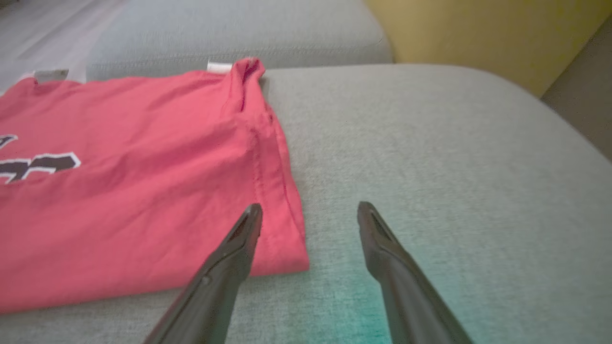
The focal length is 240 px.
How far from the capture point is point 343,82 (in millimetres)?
246

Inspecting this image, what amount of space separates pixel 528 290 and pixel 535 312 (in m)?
0.011

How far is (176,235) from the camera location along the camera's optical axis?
120 mm

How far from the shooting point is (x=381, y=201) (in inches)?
5.86

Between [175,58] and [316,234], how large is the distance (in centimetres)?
39.3

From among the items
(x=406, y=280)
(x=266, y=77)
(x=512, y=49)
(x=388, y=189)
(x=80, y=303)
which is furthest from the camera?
(x=512, y=49)

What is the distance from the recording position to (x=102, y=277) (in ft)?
0.351

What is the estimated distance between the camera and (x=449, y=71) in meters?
0.287

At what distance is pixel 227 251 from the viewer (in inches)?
3.17

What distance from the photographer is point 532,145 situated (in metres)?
0.196

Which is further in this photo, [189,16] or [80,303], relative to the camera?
[189,16]

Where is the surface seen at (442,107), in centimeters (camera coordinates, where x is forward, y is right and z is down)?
(22.1, 13.0, -7.9)

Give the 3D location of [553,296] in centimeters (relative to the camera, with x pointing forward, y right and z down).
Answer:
(12.0, 13.3, 5.7)

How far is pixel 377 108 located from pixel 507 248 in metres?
0.144

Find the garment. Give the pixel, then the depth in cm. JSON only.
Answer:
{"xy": [143, 181], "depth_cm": 13.9}

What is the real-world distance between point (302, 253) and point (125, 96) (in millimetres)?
231

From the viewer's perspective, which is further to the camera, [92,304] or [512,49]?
[512,49]

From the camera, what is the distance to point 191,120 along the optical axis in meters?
0.194
